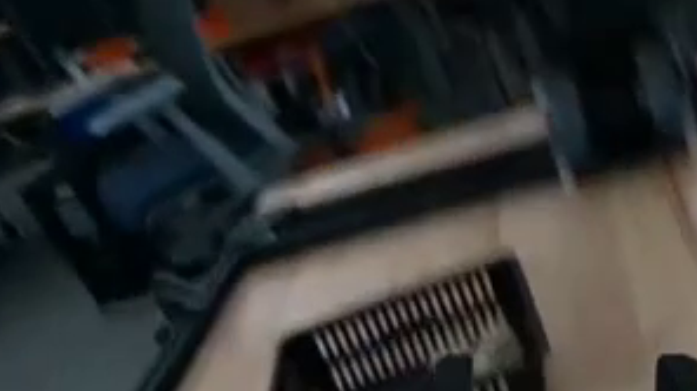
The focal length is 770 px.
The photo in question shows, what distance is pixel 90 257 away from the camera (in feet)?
10.07

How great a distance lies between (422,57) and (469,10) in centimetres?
269.0

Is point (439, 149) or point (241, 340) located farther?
point (439, 149)

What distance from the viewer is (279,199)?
83.4 cm

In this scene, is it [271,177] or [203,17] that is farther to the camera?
[203,17]

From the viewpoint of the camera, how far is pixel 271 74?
2875 mm

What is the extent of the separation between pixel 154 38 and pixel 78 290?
1.39 meters

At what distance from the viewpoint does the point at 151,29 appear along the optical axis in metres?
2.41

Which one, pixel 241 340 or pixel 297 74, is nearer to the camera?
pixel 241 340

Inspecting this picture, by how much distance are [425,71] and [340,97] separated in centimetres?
60.1

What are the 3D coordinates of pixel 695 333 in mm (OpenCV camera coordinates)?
(197, 78, 403)

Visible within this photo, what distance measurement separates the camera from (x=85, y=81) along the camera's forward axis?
2897mm

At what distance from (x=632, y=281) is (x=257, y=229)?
1.303 ft

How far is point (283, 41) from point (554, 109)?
90.74 inches

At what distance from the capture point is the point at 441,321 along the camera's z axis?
46.9 cm

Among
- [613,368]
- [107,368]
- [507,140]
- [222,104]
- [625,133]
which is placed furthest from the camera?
[107,368]

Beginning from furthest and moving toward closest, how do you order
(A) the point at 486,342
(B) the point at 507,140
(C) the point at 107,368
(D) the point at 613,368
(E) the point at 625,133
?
(C) the point at 107,368 > (B) the point at 507,140 > (E) the point at 625,133 > (A) the point at 486,342 > (D) the point at 613,368

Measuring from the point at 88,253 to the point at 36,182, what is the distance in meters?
0.30

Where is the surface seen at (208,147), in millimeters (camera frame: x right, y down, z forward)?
(-362, -126, 2218)

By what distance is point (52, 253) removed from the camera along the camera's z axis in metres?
3.95

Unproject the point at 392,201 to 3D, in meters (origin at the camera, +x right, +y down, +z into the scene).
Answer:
(0.041, 0.005, 0.700)

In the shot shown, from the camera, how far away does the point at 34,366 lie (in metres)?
2.91

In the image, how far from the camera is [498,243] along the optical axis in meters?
0.59
